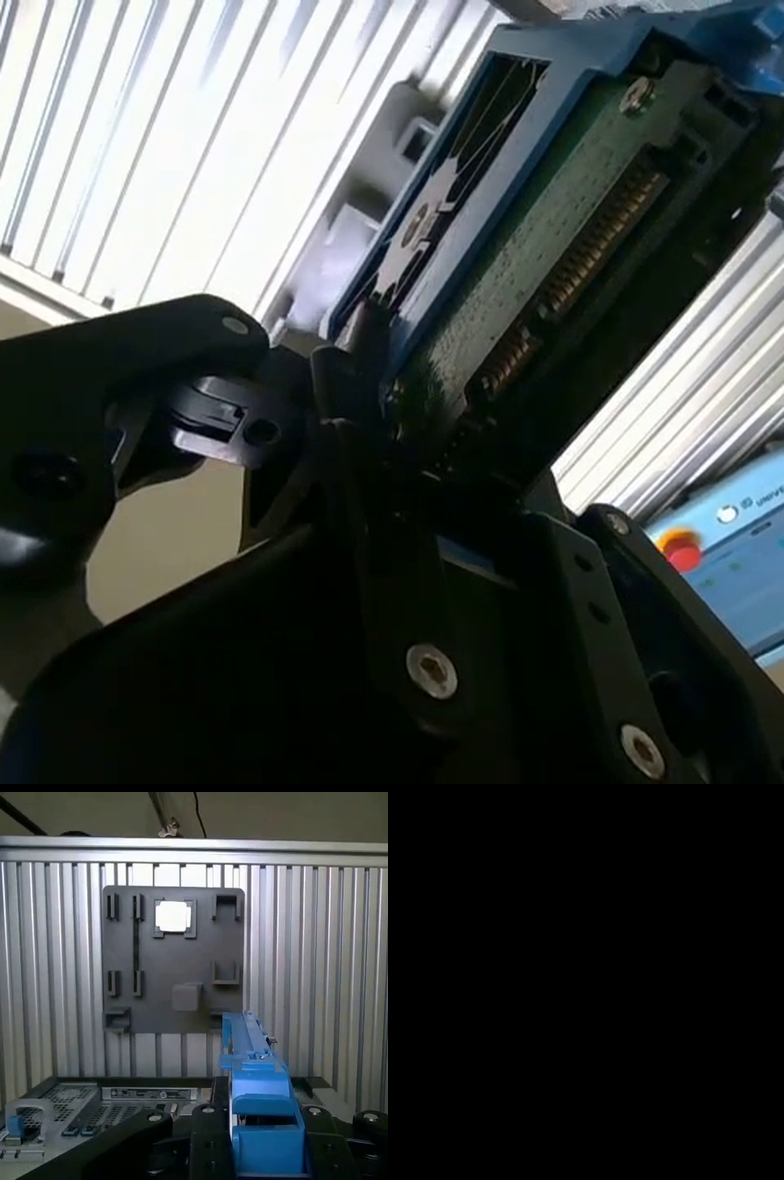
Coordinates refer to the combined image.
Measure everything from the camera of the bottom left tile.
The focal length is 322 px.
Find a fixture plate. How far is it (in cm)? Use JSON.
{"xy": [145, 965], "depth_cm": 47.2}
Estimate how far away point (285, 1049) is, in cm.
49.5
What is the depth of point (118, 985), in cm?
46.4
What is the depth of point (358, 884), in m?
0.492
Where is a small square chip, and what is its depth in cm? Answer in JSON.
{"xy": [173, 916], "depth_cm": 46.1}
